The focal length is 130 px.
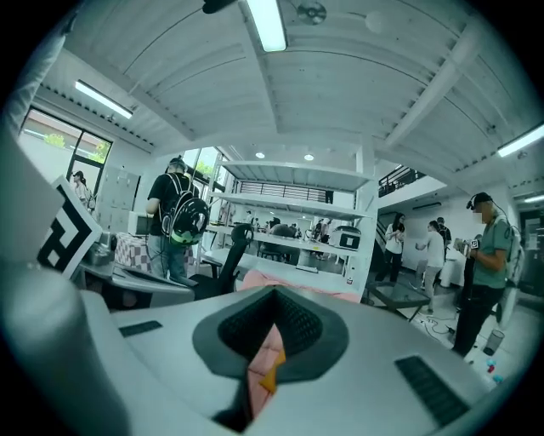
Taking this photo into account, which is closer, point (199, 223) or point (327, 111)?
point (199, 223)

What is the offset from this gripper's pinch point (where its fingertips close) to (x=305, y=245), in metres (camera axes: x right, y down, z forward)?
(0.300, 0.198, 1.170)

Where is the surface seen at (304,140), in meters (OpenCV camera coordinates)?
(0.480, -1.395, 1.973)

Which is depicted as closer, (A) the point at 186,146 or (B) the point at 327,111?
(B) the point at 327,111

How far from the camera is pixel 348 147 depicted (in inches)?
75.08

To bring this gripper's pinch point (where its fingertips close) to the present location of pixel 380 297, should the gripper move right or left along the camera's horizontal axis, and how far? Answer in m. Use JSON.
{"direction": "right", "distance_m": 1.109}

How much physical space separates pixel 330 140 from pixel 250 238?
2.047 m

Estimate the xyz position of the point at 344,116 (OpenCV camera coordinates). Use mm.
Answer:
(1063, -1643, 1542)

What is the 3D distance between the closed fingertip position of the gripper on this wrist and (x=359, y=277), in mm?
1556

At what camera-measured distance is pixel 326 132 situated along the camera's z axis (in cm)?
190.4

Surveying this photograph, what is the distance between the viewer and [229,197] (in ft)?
4.837

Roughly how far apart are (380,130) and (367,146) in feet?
1.275

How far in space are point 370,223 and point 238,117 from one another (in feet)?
8.718

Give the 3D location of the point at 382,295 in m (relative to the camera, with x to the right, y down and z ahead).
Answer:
(1.113, 0.792, 1.015)

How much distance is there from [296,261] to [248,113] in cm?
279.1

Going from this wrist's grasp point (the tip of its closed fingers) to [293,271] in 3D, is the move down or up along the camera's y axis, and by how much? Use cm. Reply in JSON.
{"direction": "down", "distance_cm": 64.9}

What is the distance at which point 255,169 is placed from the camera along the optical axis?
1673mm

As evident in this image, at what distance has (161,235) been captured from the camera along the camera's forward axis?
0.989 m

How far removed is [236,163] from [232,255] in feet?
3.874

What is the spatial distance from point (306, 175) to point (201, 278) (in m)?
1.756

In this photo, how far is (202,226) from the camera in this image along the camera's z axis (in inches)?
41.16

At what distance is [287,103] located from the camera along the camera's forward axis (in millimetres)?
1541

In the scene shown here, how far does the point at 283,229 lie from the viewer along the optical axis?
99.53 inches

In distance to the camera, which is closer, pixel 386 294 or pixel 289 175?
pixel 386 294

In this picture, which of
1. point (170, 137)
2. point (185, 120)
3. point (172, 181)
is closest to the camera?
point (172, 181)

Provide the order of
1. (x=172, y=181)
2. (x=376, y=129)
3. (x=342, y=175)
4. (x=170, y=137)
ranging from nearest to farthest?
(x=172, y=181) → (x=342, y=175) → (x=376, y=129) → (x=170, y=137)

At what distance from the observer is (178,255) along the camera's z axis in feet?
3.750
